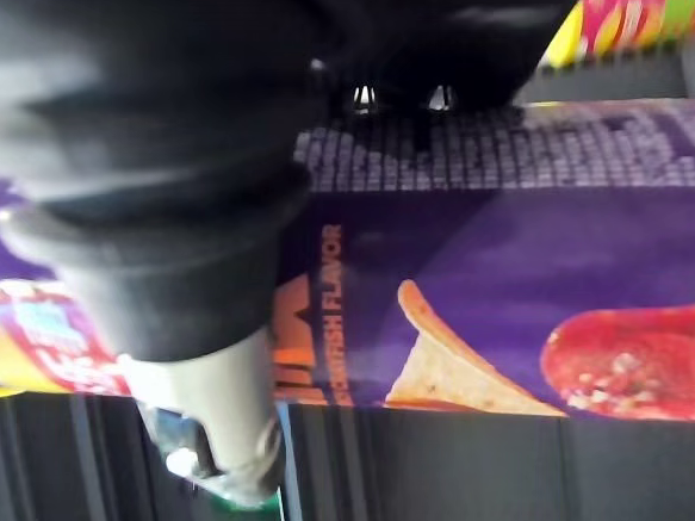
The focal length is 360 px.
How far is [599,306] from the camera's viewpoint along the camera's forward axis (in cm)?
7.1

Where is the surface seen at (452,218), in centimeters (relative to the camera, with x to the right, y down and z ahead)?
(2.0, -0.8, 7.2)

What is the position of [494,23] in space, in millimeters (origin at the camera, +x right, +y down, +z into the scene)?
(26, -42, 66)

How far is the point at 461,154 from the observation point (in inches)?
3.06

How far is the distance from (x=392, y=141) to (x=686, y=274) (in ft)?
0.201

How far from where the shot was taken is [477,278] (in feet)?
0.237

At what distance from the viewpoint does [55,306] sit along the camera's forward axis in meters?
0.080

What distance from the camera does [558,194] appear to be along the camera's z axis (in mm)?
71

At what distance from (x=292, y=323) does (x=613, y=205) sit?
0.067 metres

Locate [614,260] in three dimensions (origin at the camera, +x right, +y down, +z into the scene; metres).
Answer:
(0.050, 0.000, 0.069)

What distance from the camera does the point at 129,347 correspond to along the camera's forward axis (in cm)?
6.0

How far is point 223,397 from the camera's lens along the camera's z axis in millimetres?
67

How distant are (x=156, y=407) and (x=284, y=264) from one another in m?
0.037

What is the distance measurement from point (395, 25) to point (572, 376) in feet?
0.251

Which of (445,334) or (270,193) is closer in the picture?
(270,193)

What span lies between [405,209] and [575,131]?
0.042 meters

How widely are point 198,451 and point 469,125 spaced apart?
91 mm

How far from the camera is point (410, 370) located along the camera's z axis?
8.1 cm

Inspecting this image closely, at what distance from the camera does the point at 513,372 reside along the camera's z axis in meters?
0.079

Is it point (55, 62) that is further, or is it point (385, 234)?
point (385, 234)
